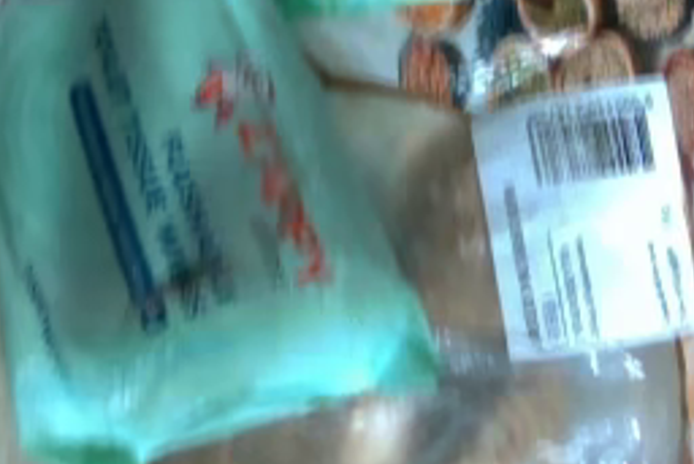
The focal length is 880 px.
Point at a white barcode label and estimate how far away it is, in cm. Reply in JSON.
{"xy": [576, 153], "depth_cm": 17.0}
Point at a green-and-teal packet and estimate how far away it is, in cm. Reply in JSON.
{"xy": [207, 302], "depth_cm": 14.9}
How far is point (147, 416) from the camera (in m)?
0.152
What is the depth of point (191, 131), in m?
0.157
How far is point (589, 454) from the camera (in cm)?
16.5
